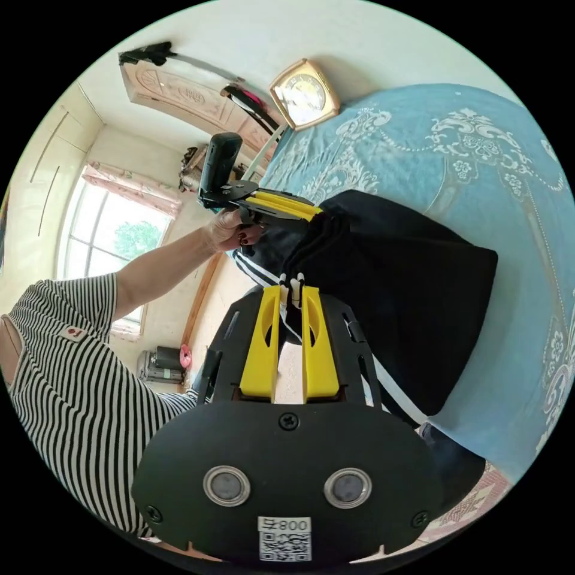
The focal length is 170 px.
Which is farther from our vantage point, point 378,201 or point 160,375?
point 160,375

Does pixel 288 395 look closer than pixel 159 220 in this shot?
Yes

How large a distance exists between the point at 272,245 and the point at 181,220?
3.216 meters

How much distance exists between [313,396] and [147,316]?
162.54 inches

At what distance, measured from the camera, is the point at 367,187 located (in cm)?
36.5

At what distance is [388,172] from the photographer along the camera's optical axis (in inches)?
12.79

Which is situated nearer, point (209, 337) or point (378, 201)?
point (378, 201)

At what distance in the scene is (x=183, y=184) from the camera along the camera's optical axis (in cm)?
206.5

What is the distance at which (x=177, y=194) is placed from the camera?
2398 mm

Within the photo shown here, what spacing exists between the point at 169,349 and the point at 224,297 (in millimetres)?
2305

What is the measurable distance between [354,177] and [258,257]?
1.272ft

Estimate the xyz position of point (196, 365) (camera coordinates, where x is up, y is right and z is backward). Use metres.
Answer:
(-1.426, -1.832, -2.819)

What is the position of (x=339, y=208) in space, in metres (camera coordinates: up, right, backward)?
(0.202, 0.119, -0.368)

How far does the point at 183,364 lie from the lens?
3.057 metres

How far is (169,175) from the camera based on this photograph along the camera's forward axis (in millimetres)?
2163

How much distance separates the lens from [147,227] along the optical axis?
2.449m

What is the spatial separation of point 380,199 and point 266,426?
0.402 meters

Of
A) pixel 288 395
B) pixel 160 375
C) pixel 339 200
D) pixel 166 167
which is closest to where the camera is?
pixel 339 200

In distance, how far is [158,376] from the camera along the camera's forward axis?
111.02 inches

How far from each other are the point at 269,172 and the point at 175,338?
3.952 metres

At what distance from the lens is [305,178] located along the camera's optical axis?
1.955 ft

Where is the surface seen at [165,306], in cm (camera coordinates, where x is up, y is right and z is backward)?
(-29.1, -264.4, -299.1)

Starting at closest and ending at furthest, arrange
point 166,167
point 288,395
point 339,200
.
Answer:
point 339,200
point 288,395
point 166,167
